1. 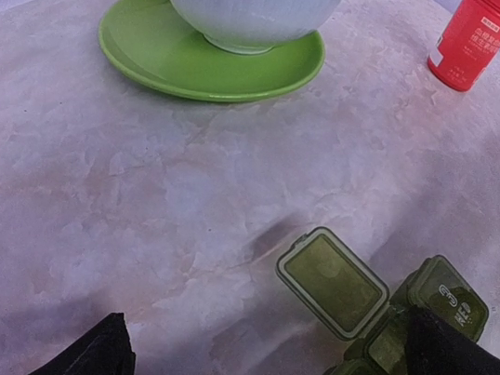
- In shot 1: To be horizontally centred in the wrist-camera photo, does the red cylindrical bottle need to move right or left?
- left
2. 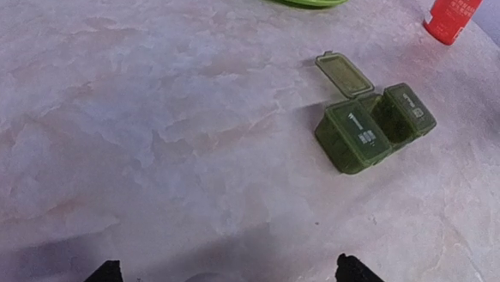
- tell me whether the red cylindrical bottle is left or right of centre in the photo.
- right
